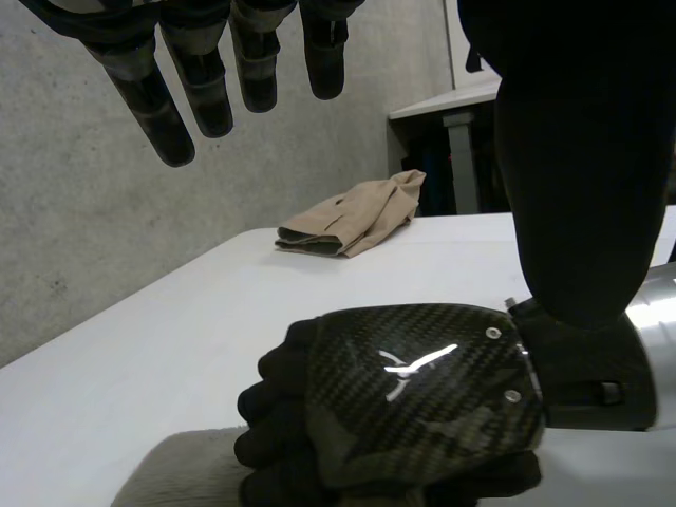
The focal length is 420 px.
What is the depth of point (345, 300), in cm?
53.9
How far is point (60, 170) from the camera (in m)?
0.663
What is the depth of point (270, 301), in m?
0.588
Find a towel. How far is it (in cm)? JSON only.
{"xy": [351, 222], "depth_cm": 67.7}
